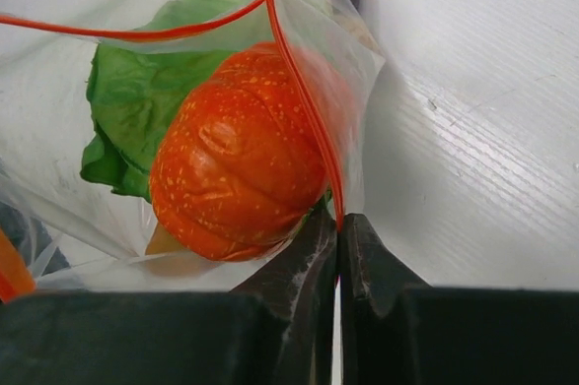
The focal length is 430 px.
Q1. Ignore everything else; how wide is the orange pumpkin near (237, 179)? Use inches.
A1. It measures about 2.3 inches.

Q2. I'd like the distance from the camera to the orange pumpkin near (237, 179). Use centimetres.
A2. Roughly 13.0 centimetres from the viewpoint.

